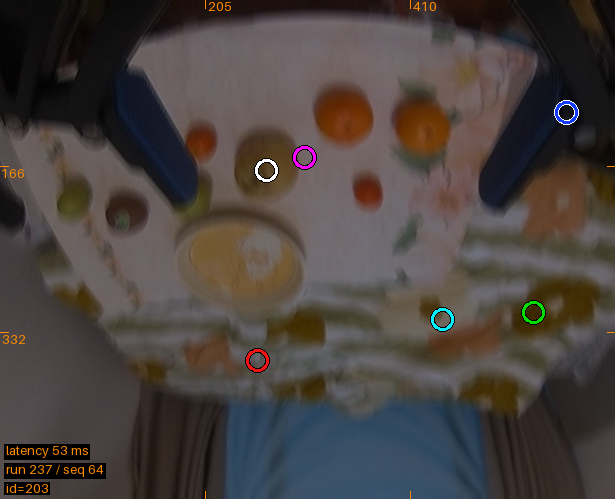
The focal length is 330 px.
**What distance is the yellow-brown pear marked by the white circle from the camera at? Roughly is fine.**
33 centimeters

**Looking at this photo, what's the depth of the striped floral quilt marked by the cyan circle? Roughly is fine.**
85 centimeters

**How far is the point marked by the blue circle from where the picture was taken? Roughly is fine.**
6 centimeters

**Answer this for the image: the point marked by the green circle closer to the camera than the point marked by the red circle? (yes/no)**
yes

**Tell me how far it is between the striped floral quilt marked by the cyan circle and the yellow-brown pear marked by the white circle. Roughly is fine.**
72 centimeters

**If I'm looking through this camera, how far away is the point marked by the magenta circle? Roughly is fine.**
38 centimeters

